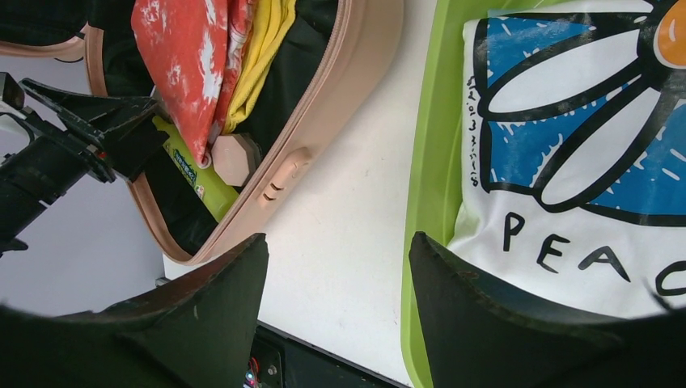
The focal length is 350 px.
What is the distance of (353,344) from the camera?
0.415m

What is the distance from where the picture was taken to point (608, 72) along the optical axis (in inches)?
7.62

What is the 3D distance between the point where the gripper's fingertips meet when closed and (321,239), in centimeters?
27.6

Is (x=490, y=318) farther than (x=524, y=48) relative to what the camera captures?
No

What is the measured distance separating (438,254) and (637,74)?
0.549ft

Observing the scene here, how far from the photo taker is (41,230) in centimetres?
59.5

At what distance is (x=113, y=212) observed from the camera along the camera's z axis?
2.201ft

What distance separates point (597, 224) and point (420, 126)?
0.406ft

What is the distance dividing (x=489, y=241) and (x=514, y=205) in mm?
32

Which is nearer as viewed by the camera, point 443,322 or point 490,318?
point 490,318

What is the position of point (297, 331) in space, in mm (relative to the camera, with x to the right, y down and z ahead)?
(-59, 190, 476)

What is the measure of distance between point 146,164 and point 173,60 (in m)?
0.155

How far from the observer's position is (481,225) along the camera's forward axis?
0.253 m

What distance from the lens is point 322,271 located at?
42.9 centimetres

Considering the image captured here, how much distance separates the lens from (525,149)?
22.7 cm

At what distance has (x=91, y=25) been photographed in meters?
0.502

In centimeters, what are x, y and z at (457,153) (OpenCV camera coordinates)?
(8.6, -2.8, 25.8)

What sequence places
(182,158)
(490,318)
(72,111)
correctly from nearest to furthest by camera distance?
1. (490,318)
2. (72,111)
3. (182,158)

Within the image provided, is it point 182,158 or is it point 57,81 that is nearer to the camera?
point 182,158

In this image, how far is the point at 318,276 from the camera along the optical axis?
0.434 meters

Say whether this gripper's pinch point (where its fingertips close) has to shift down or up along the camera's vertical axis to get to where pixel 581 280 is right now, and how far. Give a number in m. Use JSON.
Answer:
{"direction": "down", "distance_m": 0.039}

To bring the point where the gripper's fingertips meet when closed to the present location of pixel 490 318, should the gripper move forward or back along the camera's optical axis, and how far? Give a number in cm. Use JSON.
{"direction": "back", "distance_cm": 7.9}

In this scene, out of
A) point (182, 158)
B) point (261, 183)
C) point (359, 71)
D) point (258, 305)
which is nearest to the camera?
point (258, 305)

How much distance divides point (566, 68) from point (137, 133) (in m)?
0.469

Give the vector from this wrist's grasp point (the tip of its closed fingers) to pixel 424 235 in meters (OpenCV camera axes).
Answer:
(0.034, -0.001, -0.011)

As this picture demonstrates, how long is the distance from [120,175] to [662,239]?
1.727 feet

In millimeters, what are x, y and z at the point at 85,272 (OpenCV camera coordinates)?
(-475, 151, 650)
